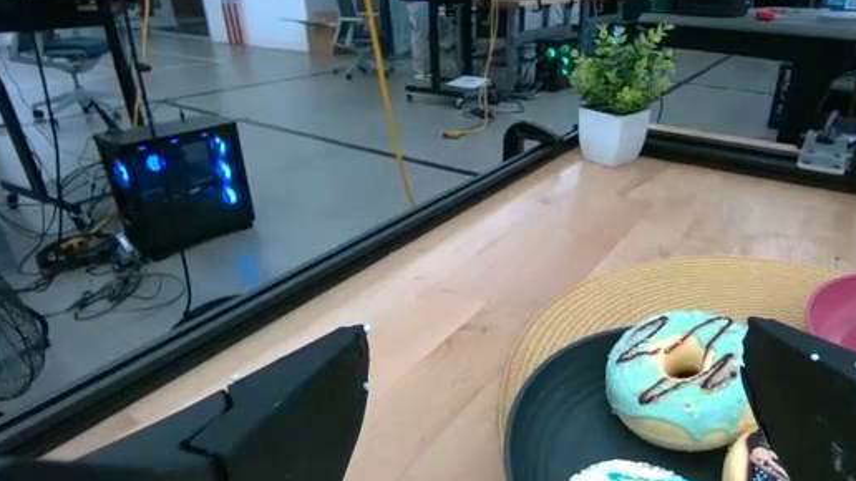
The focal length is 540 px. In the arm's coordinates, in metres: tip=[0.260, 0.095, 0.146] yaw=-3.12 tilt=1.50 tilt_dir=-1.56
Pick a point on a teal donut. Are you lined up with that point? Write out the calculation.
Teal donut: pixel (676, 357)
Spot straight below the gripper: below the image
Error right in the image ≈ 0.086 m
Error up in the image ≈ 0.141 m
Image right, in the arm's axes = (cos(yaw), sin(yaw)) = (cos(-3.12), sin(-3.12)) = (-1.000, -0.022)
Image up, in the arm's axes = (-sin(yaw), cos(yaw)) = (0.022, -1.000)
Move = error right * image right + error up * image up = 0.086 * (-1.000, -0.022) + 0.141 * (0.022, -1.000) = (-0.083, -0.143) m
New position = tip + move = (0.260, 0.095) + (-0.083, -0.143) = (0.177, -0.048) m
Distance to move = sqrt((-0.083)^2 + (-0.143)^2) = 0.165 m
Lined up (within 0.02 m)? 0.165 >= 0.02, so no
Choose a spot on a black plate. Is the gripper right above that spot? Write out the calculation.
Black plate: pixel (566, 433)
Spot straight below the gripper: below the image
Error right in the image ≈ 0.029 m
Error up in the image ≈ 0.117 m
Image right, in the arm's axes = (cos(yaw), sin(yaw)) = (cos(-3.12), sin(-3.12)) = (-1.000, -0.022)
Image up, in the arm's axes = (-sin(yaw), cos(yaw)) = (0.022, -1.000)
Move = error right * image right + error up * image up = 0.029 * (-1.000, -0.022) + 0.117 * (0.022, -1.000) = (-0.026, -0.118) m
New position = tip + move = (0.260, 0.095) + (-0.026, -0.118) = (0.234, -0.023) m
Distance to move = sqrt((-0.026)^2 + (-0.118)^2) = 0.121 m
Lined up (within 0.02 m)? 0.121 >= 0.02, so no
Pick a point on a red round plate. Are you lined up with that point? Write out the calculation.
Red round plate: pixel (853, 296)
Spot straight below the gripper: below the image
Error right in the image ≈ 0.246 m
Error up in the image ≈ 0.240 m
Image right, in the arm's axes = (cos(yaw), sin(yaw)) = (cos(-3.12), sin(-3.12)) = (-1.000, -0.022)
Image up, in the arm's axes = (-sin(yaw), cos(yaw)) = (0.022, -1.000)
Move = error right * image right + error up * image up = 0.246 * (-1.000, -0.022) + 0.240 * (0.022, -1.000) = (-0.241, -0.245) m
New position = tip + move = (0.260, 0.095) + (-0.241, -0.245) = (0.019, -0.150) m
Distance to move = sqrt((-0.241)^2 + (-0.245)^2) = 0.344 m
Lined up (within 0.02 m)? 0.344 >= 0.02, so no
